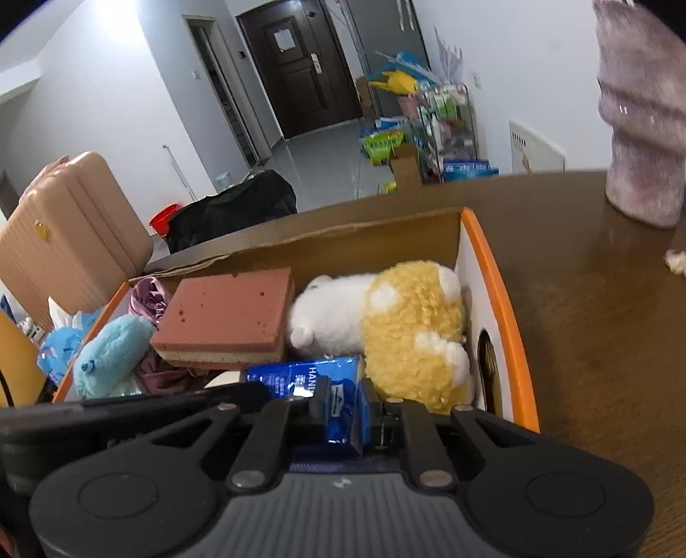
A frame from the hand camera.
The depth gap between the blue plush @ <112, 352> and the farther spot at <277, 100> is 351.0 centimetres.
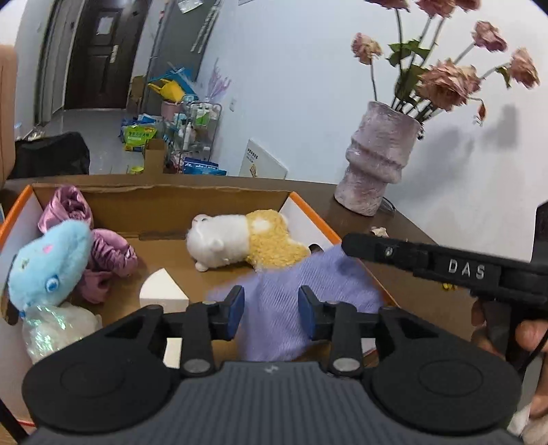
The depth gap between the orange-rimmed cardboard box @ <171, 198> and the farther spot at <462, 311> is 8.3 centimetres.
